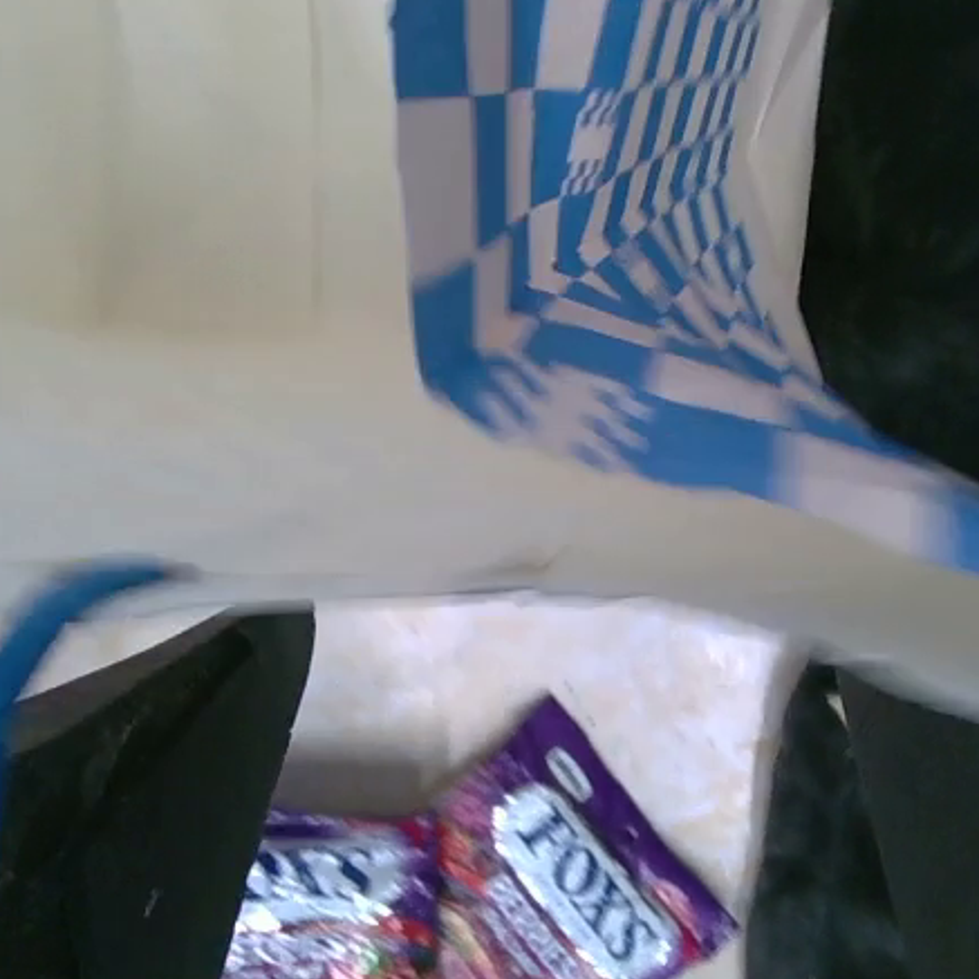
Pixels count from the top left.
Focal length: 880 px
the orange-purple packet at (572, 910) distance along gripper axis: 1.7 cm
